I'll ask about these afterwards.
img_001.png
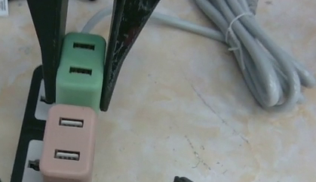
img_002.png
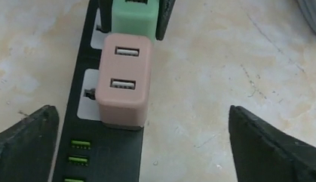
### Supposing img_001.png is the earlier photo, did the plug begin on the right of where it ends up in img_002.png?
no

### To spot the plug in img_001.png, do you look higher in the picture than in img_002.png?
no

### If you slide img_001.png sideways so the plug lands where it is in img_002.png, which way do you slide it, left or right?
right

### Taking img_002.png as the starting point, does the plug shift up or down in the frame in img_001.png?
down

